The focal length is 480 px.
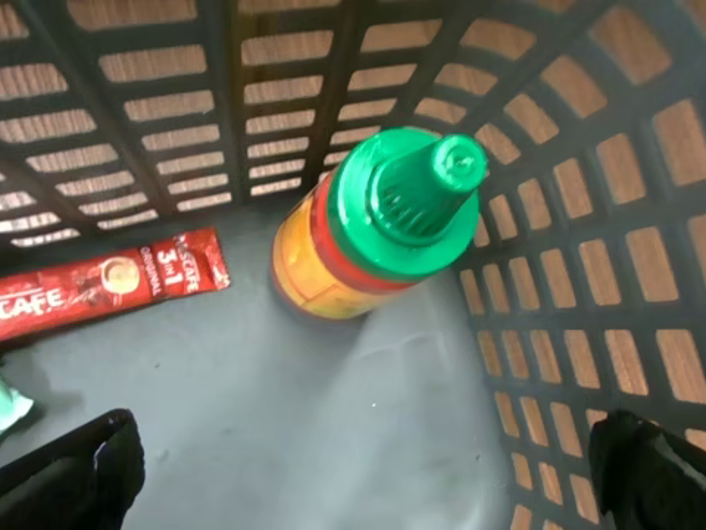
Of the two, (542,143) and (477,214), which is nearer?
(477,214)

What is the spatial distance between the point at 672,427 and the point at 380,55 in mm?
158

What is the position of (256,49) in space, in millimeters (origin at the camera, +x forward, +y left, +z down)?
(133, 26, -59)

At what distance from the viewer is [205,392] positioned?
0.25 m

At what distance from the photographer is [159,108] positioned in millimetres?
149

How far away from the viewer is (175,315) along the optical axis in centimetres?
25.3

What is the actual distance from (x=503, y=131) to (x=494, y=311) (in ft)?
0.31

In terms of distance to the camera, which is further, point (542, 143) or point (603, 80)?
point (542, 143)

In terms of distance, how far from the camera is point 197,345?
25.4cm

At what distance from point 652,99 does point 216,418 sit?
0.769 ft

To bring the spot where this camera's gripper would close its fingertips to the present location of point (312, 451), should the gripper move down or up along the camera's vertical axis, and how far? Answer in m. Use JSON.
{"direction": "down", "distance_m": 0.066}

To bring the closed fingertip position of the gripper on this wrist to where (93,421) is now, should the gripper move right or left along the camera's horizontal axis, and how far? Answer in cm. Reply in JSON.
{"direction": "left", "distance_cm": 4.9}

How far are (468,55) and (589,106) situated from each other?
0.04 m

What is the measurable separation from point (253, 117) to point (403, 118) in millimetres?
65

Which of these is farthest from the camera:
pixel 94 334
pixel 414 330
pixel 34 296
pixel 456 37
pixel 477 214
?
pixel 414 330

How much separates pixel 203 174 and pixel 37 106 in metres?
0.08

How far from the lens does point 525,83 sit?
16.1 cm

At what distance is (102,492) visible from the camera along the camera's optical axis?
84 millimetres

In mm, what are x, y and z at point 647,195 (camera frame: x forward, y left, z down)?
(144, -92, -22)

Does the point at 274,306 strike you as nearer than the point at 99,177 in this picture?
No

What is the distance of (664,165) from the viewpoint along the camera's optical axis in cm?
13.6

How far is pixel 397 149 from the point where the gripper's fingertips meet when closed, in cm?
6.7

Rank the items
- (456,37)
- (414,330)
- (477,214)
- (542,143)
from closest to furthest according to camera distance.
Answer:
(477,214) < (456,37) < (542,143) < (414,330)

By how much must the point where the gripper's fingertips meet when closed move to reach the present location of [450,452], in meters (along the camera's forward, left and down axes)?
(0.175, -0.053, 0.074)

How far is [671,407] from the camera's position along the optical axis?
155 mm

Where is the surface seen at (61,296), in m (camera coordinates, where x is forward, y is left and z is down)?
(0.223, 0.134, 0.015)

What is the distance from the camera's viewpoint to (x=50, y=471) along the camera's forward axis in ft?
0.23
